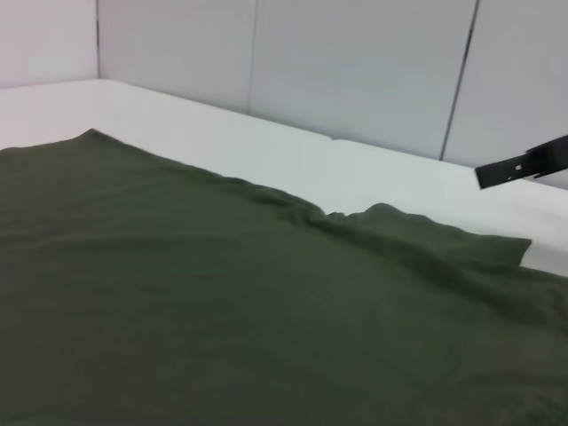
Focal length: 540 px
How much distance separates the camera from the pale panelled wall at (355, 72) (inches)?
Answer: Looks like 35.9 in.
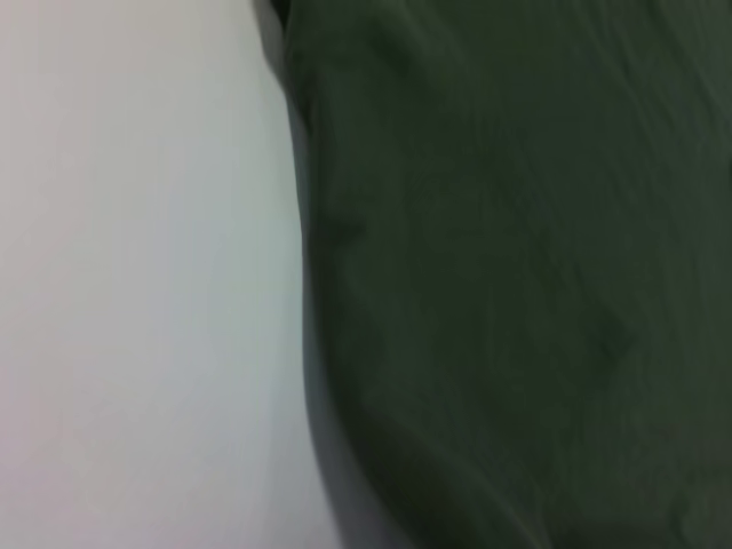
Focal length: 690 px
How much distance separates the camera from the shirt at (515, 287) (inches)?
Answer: Looks like 10.5 in.
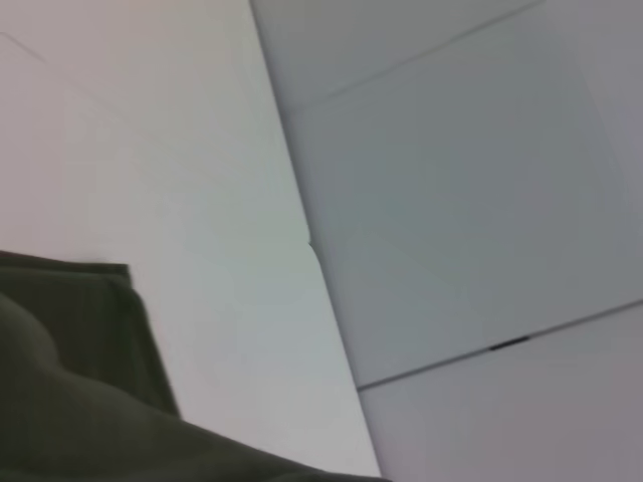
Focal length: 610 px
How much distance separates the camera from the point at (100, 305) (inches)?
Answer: Looks like 12.2 in.
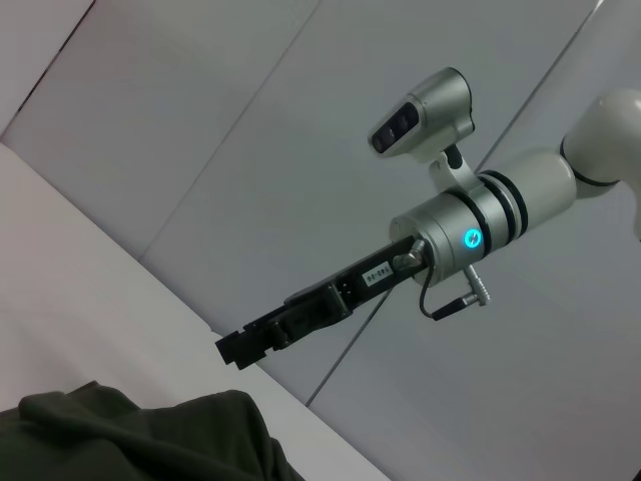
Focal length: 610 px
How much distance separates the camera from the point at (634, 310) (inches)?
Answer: Looks like 31.8 in.
